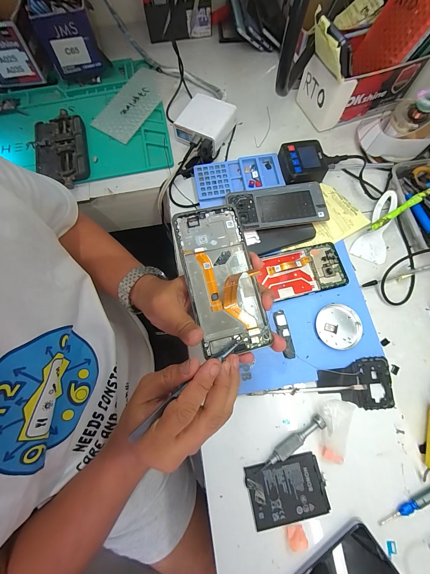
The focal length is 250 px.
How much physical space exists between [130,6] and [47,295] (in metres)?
0.728

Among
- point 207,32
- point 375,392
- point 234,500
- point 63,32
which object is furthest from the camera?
point 207,32

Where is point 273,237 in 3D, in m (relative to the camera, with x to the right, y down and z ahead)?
(0.092, -0.078, 0.400)

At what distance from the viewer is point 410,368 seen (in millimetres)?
360

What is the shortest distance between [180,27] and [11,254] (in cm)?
64.5

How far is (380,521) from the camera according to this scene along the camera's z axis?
0.306 m

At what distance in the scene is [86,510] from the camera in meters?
0.268

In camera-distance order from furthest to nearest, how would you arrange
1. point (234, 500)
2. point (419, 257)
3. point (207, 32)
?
point (207, 32), point (419, 257), point (234, 500)

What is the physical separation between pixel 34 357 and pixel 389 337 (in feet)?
1.475

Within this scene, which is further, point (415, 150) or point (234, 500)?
point (415, 150)

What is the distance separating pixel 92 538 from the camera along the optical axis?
10.74 inches

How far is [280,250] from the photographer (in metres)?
0.398

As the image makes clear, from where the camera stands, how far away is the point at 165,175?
1.521 ft

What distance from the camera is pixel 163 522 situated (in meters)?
0.456

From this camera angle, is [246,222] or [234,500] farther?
[246,222]

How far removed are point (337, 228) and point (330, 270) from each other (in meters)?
0.081

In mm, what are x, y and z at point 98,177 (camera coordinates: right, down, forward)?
(-213, -201, 462)

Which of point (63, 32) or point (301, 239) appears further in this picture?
point (63, 32)

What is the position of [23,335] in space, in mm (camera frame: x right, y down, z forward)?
(-175, 44, 231)

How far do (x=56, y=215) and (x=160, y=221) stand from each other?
241 millimetres

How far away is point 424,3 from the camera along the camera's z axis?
360 mm

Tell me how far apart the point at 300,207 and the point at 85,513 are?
483 millimetres

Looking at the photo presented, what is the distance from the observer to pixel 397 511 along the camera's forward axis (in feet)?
1.006
